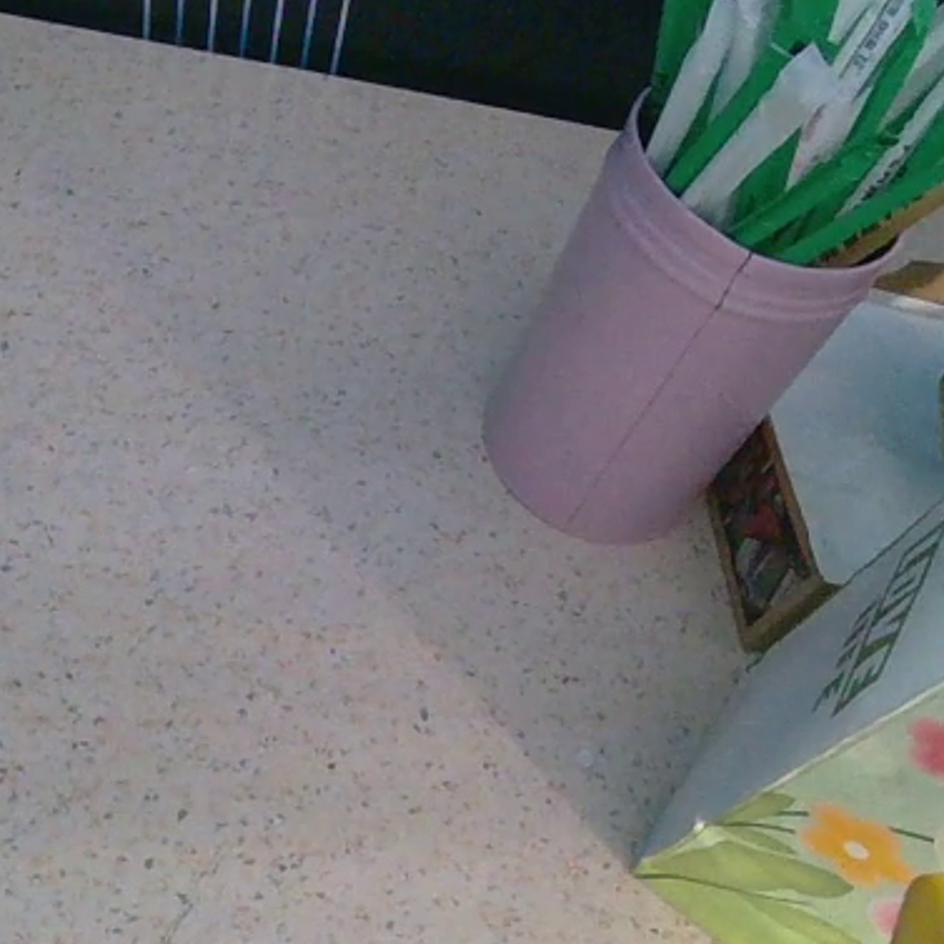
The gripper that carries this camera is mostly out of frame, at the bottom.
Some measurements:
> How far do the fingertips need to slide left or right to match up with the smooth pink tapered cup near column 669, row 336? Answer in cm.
That's 8.9 centimetres right.
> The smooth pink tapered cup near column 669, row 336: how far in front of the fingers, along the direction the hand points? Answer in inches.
Still 10.5 inches.
